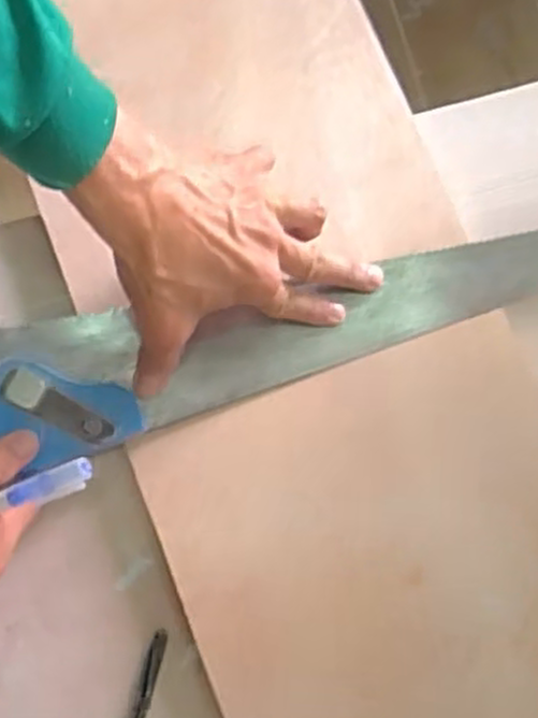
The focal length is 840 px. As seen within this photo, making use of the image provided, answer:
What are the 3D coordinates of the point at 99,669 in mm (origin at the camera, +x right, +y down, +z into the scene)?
(-99, 180, 472)

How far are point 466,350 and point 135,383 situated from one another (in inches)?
7.96

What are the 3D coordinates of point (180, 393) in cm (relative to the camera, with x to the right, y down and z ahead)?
(-5.3, 2.2, 49.9)

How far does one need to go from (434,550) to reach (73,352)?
9.63 inches

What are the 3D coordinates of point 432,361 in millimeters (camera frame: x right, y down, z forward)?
(98, 3, 520)

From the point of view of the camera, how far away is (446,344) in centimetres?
52.3

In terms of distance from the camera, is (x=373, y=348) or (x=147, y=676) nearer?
(x=147, y=676)

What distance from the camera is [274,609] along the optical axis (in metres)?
0.481

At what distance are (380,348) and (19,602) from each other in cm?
26.3

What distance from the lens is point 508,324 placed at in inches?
20.91

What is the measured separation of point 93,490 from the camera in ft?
1.613

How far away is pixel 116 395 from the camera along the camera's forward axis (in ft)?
1.596

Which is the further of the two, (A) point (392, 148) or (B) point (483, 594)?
(A) point (392, 148)

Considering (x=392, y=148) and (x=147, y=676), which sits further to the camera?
(x=392, y=148)

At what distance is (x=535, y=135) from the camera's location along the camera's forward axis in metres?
0.585

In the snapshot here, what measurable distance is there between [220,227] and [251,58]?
185 mm

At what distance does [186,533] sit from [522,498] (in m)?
0.202

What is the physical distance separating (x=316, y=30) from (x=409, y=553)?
34.2cm

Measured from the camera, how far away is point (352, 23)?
1.879ft

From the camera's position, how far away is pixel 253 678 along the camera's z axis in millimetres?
467

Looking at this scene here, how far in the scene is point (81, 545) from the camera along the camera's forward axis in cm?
48.4
